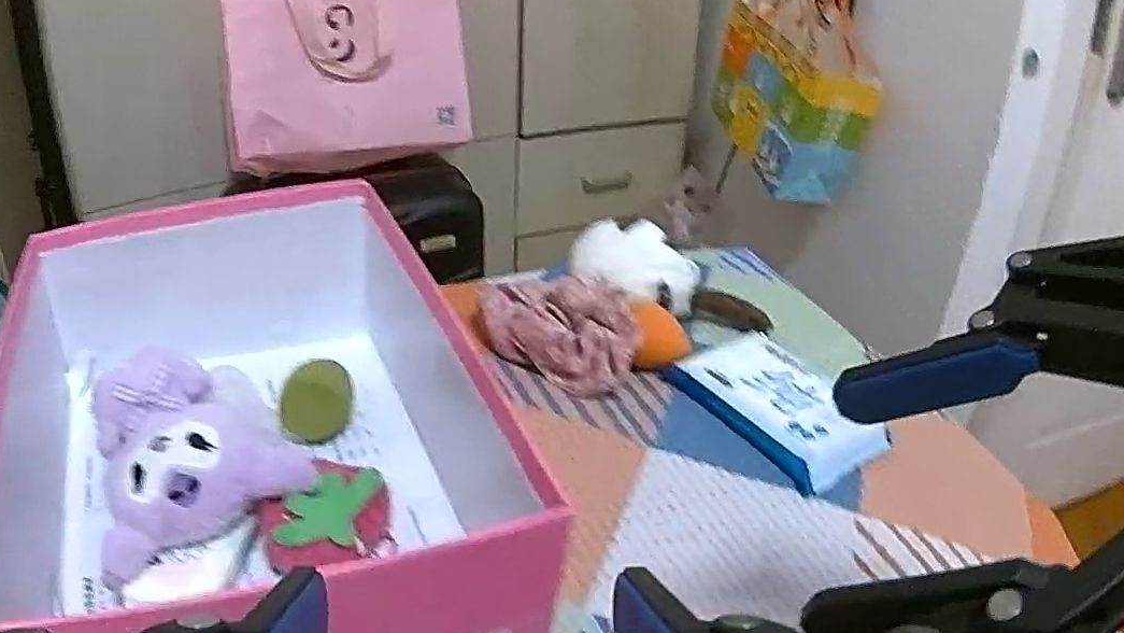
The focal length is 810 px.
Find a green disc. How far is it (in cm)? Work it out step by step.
Location: (316, 401)
Edge pixels: (278, 402), (354, 402)
Apparent size = 354 - 278 = 76 px
True size ≈ 4.2 cm
Distance = focal length * true size / apparent size = 810 * 4.2 / 76 = 44.8 cm
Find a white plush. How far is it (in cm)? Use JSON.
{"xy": [642, 261], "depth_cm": 50.6}
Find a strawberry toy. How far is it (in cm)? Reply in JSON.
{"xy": [330, 530], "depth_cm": 34.7}
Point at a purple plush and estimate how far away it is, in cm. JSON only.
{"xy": [180, 460], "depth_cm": 33.8}
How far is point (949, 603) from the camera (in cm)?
13.7
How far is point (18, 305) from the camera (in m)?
0.360
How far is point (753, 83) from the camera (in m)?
1.035
